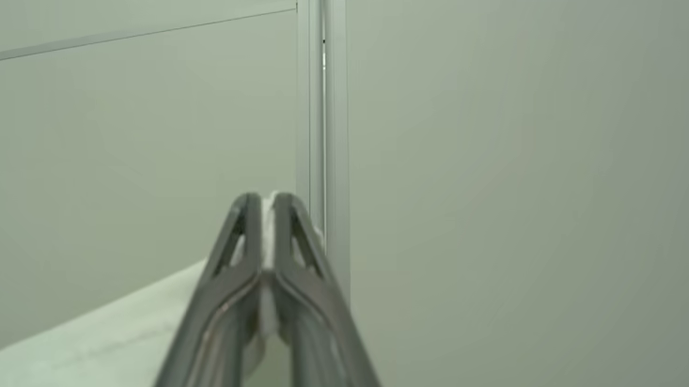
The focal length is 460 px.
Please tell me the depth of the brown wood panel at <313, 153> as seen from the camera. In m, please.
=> This image doesn't seem to have a brown wood panel in it.
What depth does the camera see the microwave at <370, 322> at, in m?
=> I don't see the microwave anywhere in the frame.
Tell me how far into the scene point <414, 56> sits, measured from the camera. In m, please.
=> 0.571 m
